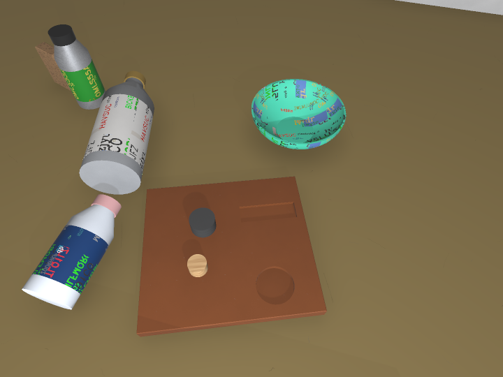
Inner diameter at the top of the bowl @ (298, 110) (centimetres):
12.6
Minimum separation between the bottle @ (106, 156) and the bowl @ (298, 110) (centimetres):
13.9
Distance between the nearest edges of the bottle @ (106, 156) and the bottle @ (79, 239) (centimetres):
2.2
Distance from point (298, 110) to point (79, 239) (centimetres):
34.7
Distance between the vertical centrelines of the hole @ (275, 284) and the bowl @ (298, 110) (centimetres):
24.2
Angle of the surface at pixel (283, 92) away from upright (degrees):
35
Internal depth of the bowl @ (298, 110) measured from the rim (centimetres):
4.1
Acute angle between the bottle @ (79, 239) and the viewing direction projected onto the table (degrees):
15
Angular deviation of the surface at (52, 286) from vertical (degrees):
64
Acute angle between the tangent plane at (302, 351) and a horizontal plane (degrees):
0
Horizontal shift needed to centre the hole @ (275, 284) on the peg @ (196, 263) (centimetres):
8.4
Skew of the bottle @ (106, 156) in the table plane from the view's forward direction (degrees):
3
